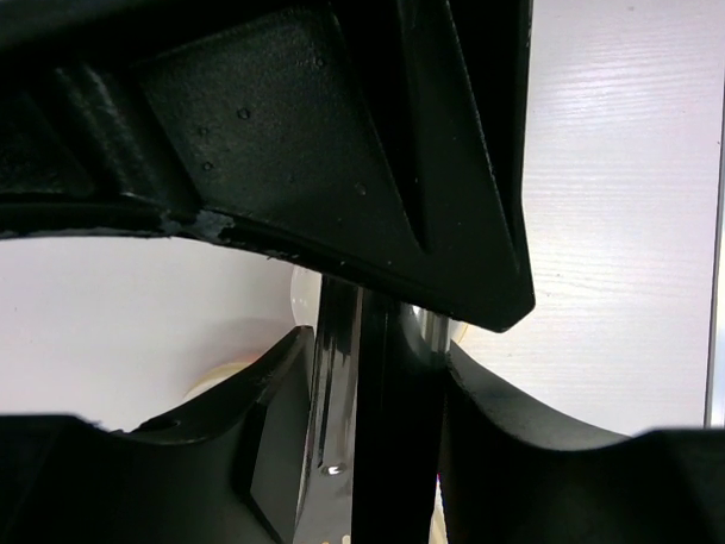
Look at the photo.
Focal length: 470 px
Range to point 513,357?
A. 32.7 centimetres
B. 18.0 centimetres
A. 32.7 centimetres
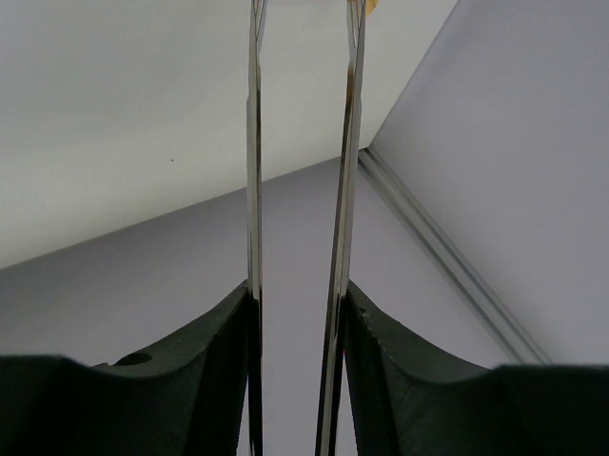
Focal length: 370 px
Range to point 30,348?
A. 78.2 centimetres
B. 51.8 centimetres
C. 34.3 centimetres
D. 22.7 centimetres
C. 34.3 centimetres
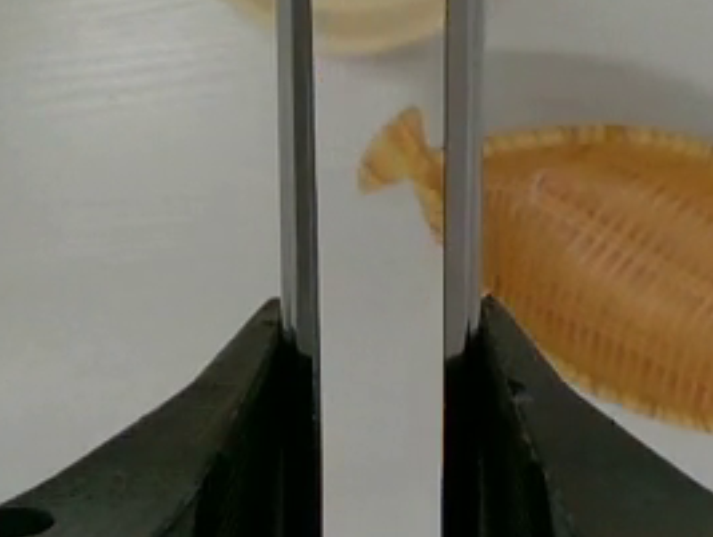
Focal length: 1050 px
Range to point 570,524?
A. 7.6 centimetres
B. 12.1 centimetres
A. 7.6 centimetres
